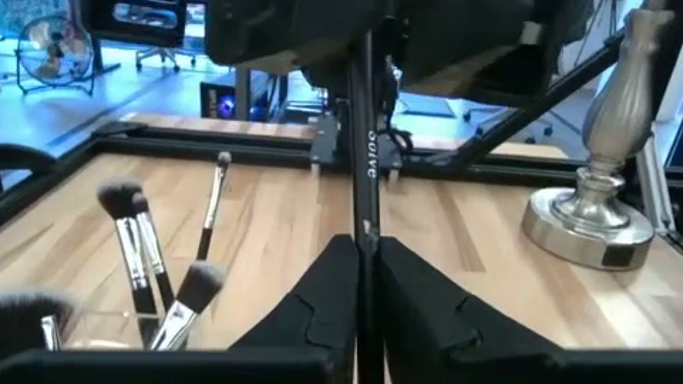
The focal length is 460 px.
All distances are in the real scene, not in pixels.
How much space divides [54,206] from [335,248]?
512mm

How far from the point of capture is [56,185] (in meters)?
0.541

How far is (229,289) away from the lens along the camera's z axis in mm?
404

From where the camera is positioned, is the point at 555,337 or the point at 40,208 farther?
the point at 40,208

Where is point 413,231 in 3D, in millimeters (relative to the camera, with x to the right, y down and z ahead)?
(80, 43, 520)

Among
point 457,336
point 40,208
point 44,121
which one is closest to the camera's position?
point 457,336

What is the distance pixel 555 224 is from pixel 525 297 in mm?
110

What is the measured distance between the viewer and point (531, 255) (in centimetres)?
49.4

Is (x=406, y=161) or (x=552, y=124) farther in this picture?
(x=552, y=124)

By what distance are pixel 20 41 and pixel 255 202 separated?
3691 mm

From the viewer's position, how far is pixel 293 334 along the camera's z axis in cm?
6.2

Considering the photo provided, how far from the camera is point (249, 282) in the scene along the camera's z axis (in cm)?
41.4

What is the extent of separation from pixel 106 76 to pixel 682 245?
3.990 m

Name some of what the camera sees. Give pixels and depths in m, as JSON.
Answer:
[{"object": "thin dark makeup brush", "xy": [364, 162], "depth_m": 0.104}]

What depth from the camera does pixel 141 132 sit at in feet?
2.237

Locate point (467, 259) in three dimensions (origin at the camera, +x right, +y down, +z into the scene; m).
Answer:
(0.128, 0.069, 0.478)

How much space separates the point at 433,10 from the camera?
140mm

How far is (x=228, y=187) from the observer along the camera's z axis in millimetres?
581
